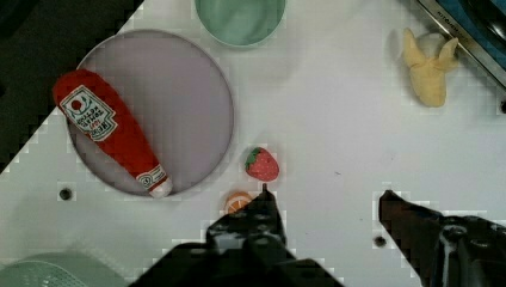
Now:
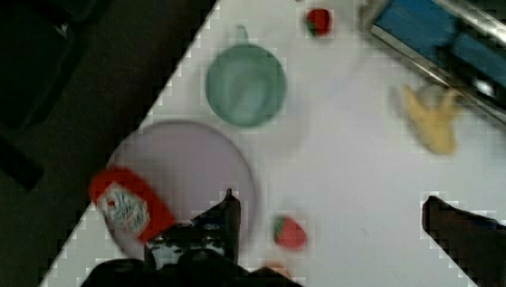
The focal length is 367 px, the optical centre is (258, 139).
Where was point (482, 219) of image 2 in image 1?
on the gripper
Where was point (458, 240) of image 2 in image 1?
on the gripper
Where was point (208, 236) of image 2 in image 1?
on the gripper
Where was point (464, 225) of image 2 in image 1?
on the gripper
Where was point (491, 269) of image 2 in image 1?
on the gripper
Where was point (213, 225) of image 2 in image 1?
on the gripper
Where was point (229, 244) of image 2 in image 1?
on the gripper
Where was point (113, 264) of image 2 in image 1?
on the gripper
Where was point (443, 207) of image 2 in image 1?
on the gripper
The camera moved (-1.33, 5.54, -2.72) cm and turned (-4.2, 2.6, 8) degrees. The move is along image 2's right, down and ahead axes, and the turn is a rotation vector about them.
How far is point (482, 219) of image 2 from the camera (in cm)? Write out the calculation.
In image 1: it moves with the camera, so can't triangulate
Depth by eye ≈ 13.3 cm
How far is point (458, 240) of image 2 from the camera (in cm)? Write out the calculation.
In image 1: it moves with the camera, so can't triangulate
Depth by eye ≈ 14.3 cm
